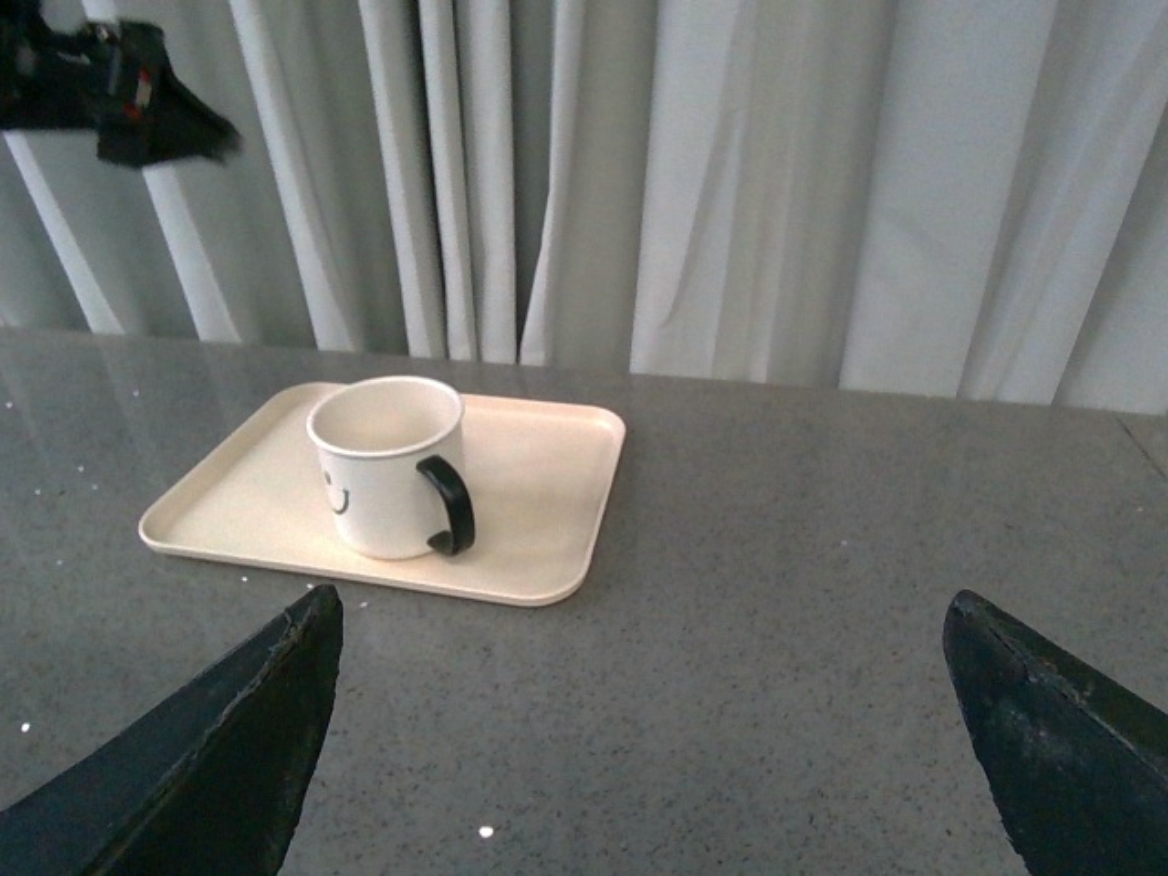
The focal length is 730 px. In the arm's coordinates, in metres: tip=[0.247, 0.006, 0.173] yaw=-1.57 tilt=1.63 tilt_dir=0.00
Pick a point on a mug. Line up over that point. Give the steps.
Mug: pixel (385, 466)
Spot straight below the gripper: below the image
Gap right in the image ≈ -0.126 m
Gap up in the image ≈ 0.292 m
Image right, in the arm's axes = (cos(yaw), sin(yaw)) = (cos(-1.57), sin(-1.57)) = (0.001, -1.000)
Image up, in the arm's axes = (-sin(yaw), cos(yaw)) = (1.000, 0.001)
Move = gap right · image right + gap up · image up = -0.126 · (0.001, -1.000) + 0.292 · (1.000, 0.001) = (0.292, 0.126) m
Goal = tip + move = (0.247, 0.006) + (0.292, 0.126) = (0.539, 0.132) m
Length of the move = √(0.292² + 0.126²) = 0.318 m
Lined up before moving (within 0.02 m)? 0.318 ≥ 0.02, so no
